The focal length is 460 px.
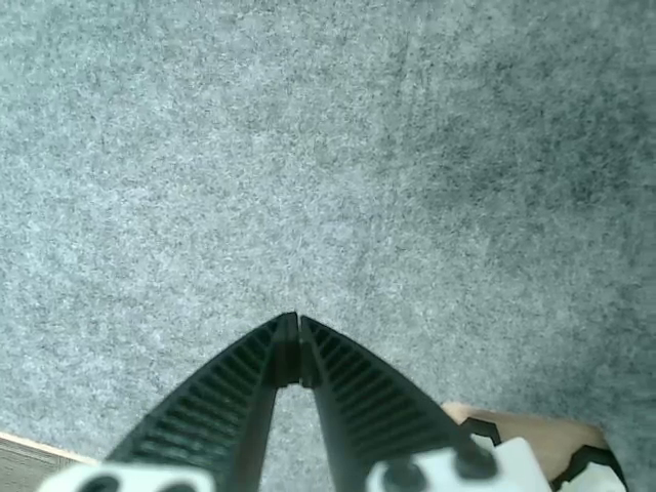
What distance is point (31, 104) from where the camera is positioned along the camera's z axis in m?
0.235

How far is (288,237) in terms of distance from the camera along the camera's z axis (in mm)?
225

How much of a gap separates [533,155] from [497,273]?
0.177ft

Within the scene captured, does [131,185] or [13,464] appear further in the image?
[13,464]

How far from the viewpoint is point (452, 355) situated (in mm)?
219

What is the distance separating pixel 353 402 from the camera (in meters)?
0.096

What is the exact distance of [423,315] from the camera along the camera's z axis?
219mm

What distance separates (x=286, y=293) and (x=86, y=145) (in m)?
0.125

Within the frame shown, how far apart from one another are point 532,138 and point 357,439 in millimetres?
164

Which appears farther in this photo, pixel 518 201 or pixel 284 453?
pixel 284 453

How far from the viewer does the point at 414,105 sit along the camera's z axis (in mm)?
205

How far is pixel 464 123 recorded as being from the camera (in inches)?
8.01

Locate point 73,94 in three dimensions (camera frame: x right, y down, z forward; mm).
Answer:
(-125, -76, 230)

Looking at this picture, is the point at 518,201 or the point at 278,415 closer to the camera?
the point at 518,201

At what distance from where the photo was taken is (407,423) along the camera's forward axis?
0.088 metres

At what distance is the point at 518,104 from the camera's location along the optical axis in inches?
7.83

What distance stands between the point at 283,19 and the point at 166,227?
11.4 cm

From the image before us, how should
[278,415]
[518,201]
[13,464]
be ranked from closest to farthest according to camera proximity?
[518,201]
[278,415]
[13,464]

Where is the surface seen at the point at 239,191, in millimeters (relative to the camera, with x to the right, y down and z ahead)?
(-42, -27, 225)

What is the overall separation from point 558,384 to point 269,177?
16.6 centimetres

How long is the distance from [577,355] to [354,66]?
0.544 ft

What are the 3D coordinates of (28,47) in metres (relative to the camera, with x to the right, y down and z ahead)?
(-0.148, -0.099, 0.230)

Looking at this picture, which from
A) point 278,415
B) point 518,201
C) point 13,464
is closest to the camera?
point 518,201
